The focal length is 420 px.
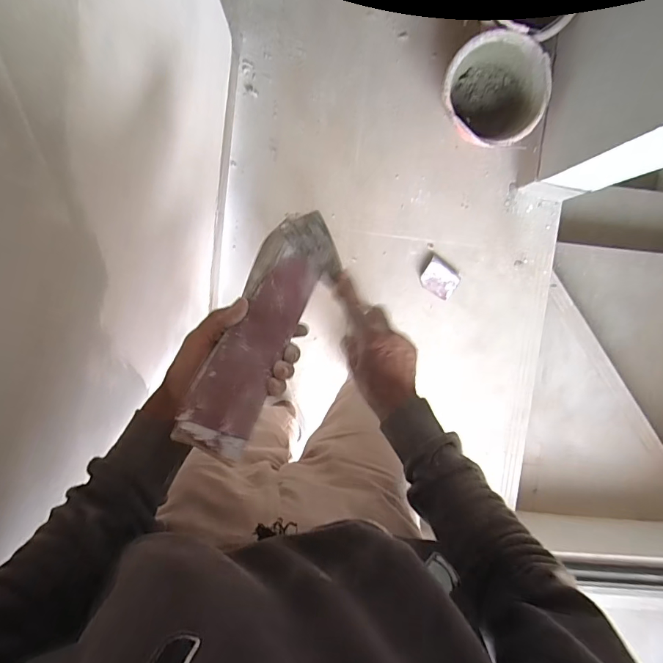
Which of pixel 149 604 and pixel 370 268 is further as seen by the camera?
pixel 370 268

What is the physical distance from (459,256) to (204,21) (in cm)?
81.0

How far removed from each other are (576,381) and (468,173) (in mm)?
772

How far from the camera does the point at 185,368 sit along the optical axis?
0.387 metres

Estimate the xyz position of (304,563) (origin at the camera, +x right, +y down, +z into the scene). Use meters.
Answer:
(-0.017, 0.152, 0.273)

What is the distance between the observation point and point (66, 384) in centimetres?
43.9

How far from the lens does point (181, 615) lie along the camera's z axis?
210 mm

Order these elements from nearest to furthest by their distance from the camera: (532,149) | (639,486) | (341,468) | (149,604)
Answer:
(149,604)
(341,468)
(532,149)
(639,486)

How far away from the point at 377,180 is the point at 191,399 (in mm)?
954

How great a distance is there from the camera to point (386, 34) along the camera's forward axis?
1.061 metres

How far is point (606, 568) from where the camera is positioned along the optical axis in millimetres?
1259

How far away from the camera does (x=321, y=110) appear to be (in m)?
1.107

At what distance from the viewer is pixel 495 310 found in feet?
3.916

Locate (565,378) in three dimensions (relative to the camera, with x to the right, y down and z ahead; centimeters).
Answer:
(77.3, 15.4, 137.7)

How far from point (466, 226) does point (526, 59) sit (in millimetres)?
404

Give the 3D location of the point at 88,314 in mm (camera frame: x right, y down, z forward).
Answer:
(-273, -18, 468)

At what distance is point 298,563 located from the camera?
0.273 m

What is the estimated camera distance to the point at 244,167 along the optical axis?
1126mm

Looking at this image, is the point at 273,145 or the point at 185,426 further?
the point at 273,145

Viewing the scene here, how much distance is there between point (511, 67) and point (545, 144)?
7.97 inches

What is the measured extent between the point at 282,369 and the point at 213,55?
2.386 ft

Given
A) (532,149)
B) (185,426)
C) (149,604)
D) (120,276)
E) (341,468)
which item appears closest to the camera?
(149,604)

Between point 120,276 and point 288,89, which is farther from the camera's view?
point 288,89
